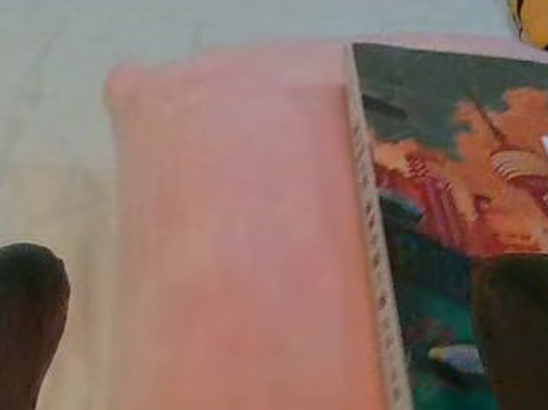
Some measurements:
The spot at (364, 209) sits 17.8 centimetres from the camera.
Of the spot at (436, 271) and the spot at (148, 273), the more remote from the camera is the spot at (148, 273).
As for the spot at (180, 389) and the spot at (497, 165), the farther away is the spot at (497, 165).
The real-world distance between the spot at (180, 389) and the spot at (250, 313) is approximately 2.6 centimetres.
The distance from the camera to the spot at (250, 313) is 16.7 centimetres.
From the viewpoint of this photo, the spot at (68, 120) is 43.4 centimetres away.
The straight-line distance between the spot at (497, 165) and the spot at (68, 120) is 32.0 centimetres.
